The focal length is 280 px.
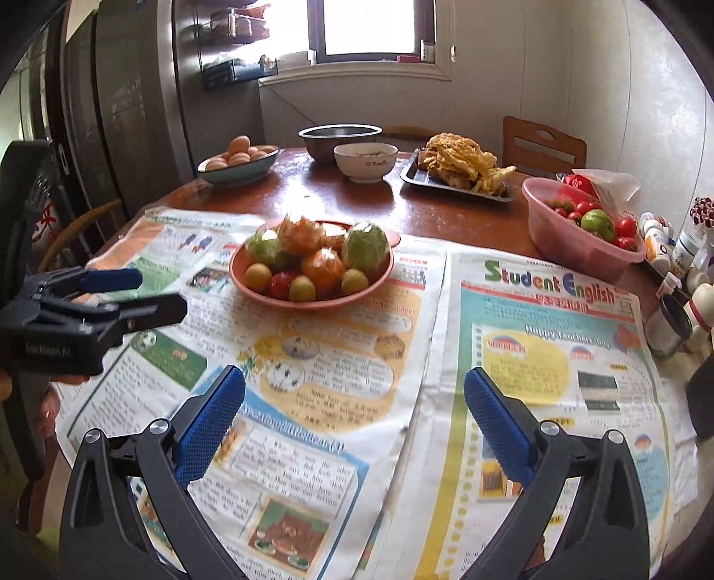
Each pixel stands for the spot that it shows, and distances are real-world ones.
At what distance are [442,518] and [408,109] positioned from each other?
4.451ft

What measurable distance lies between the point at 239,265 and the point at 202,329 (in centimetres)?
7.4

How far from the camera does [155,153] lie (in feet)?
2.25

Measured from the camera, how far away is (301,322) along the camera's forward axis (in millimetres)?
225

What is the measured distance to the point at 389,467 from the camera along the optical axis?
0.455 feet

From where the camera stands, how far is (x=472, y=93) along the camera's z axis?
0.90m

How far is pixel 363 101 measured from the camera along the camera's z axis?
103.7 centimetres

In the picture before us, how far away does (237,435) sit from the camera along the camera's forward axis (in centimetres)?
15.3

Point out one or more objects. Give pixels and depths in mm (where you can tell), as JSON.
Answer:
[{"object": "pink basin", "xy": [576, 250], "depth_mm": 234}, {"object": "white bowl", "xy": [366, 165], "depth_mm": 415}, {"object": "orange bowl", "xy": [313, 304], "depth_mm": 206}, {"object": "steel bowl", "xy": [339, 134]}]

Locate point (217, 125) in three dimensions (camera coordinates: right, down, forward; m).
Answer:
(-0.538, -0.667, 0.828)

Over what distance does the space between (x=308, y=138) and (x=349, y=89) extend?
2.624 feet

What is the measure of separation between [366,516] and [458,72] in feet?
4.62

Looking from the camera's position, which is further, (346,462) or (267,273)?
(267,273)

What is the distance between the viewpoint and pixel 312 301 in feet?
0.71

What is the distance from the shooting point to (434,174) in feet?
1.55

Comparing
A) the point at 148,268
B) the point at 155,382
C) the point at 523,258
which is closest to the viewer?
the point at 155,382

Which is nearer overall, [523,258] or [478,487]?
[478,487]

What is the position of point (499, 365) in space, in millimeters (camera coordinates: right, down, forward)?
(113, 54, 187)
